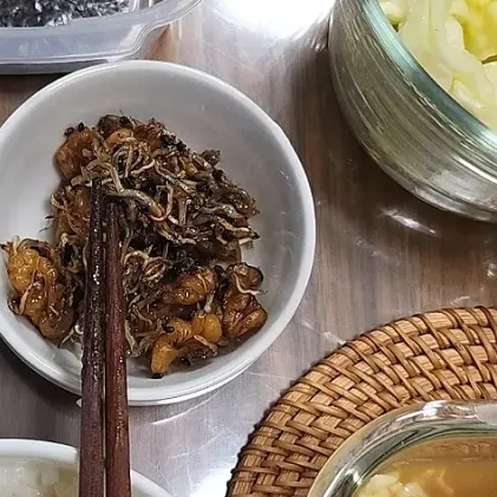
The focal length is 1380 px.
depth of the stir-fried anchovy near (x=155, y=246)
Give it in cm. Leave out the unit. 35
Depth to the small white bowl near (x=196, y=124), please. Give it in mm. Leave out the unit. 367
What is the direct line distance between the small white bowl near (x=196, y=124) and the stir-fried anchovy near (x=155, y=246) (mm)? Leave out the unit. 37
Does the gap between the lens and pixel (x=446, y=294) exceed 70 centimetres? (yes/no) No
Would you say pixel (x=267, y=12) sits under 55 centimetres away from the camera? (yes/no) Yes
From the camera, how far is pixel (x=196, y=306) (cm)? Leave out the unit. 35
